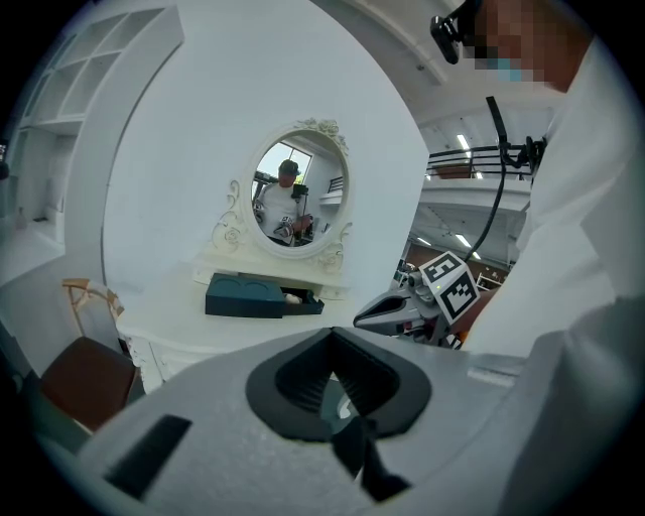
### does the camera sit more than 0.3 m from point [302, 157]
yes

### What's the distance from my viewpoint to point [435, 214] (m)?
3.829

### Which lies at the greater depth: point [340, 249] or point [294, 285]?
point [340, 249]

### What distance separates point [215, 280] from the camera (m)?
0.428

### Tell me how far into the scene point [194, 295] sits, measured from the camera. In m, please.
0.407

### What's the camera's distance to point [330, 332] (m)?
0.099

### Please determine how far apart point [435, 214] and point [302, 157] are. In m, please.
4.672

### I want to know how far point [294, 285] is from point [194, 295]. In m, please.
0.398

